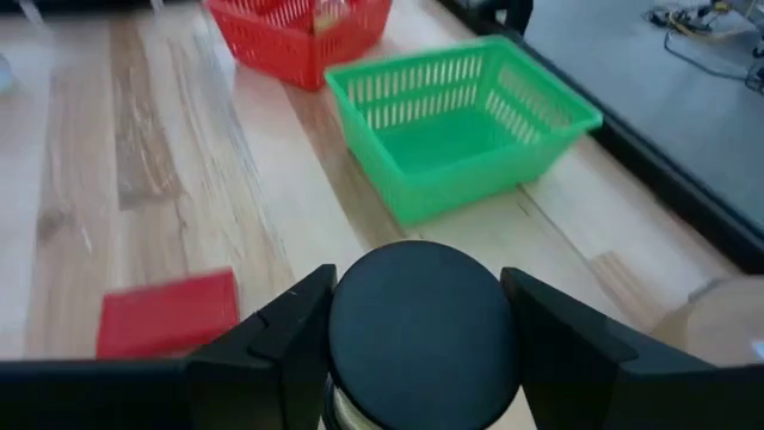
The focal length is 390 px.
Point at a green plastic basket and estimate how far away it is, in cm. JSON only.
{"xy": [462, 120], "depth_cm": 32.6}
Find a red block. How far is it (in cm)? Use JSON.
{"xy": [165, 318], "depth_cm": 18.7}
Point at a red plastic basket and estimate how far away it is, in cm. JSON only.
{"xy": [275, 42], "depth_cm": 31.2}
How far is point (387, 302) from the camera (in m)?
0.087
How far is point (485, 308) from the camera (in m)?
0.088
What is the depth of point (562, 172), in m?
0.300
